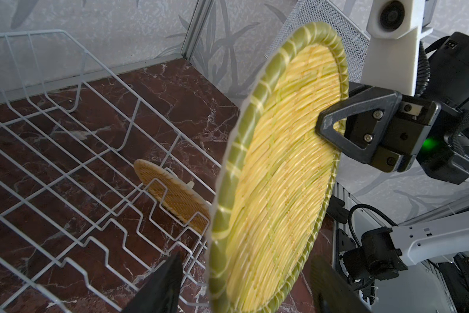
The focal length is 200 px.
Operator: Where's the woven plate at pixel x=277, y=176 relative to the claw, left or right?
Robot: right
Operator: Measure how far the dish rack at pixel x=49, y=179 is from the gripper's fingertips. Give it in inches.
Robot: 14.2 inches
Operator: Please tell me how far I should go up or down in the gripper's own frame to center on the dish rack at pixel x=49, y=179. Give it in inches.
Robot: down by 3.2 inches
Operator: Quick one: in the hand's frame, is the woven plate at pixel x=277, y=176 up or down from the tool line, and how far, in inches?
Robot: up by 0.7 inches
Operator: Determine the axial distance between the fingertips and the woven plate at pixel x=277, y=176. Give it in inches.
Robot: 1.7 inches
